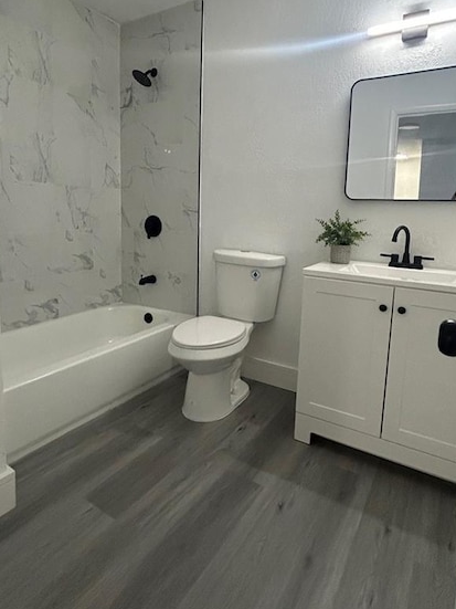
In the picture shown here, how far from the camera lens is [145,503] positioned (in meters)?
1.57

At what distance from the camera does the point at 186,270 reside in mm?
2759

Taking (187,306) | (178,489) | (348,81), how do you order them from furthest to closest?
(187,306), (348,81), (178,489)

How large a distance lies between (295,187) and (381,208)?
498 mm

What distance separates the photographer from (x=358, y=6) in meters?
1.87

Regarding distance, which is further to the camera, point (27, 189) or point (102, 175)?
point (102, 175)

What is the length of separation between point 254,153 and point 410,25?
39.3 inches

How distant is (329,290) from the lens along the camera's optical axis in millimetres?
1804

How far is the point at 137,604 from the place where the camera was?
1209 millimetres

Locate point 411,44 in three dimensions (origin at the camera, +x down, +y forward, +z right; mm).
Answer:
(-1293, 1798, 906)

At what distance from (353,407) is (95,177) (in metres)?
2.28

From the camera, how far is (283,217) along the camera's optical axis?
2.31 meters

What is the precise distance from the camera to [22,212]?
2.29m

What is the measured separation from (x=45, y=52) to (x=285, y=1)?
153 centimetres

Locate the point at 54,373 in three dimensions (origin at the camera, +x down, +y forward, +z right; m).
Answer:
(0.31, 1.79, -0.82)

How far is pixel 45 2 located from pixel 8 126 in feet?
2.76

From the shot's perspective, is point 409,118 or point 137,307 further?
point 137,307

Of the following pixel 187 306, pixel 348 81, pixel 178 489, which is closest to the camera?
pixel 178 489

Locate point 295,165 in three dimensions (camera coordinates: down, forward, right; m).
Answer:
(-0.84, 2.22, 0.40)

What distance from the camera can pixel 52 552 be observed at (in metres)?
1.34

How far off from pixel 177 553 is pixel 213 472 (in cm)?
41

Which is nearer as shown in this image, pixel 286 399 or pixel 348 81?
pixel 348 81

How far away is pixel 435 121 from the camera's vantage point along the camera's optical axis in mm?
1823
